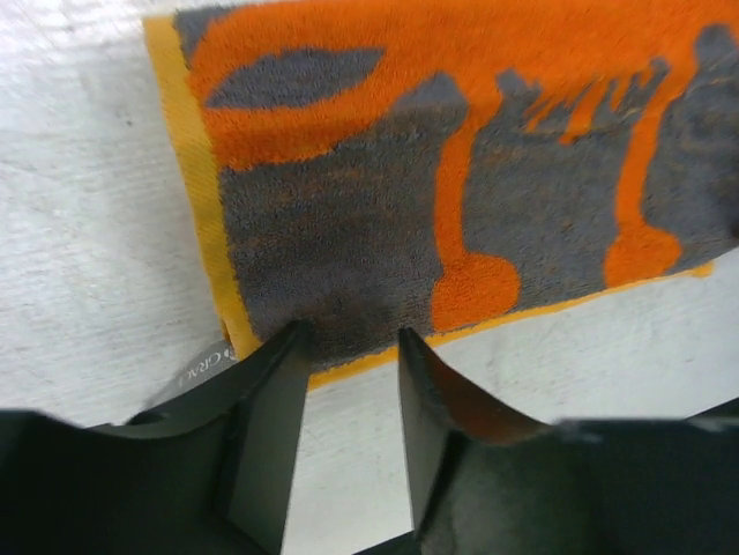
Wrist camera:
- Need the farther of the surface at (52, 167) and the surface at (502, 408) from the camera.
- the surface at (52, 167)
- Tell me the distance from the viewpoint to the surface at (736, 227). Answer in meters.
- 0.216 m
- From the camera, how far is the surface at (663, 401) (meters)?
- 0.299 m
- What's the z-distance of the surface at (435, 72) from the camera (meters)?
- 0.133 m
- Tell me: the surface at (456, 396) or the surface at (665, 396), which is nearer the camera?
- the surface at (456, 396)
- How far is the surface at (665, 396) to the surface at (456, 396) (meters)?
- 0.281 m
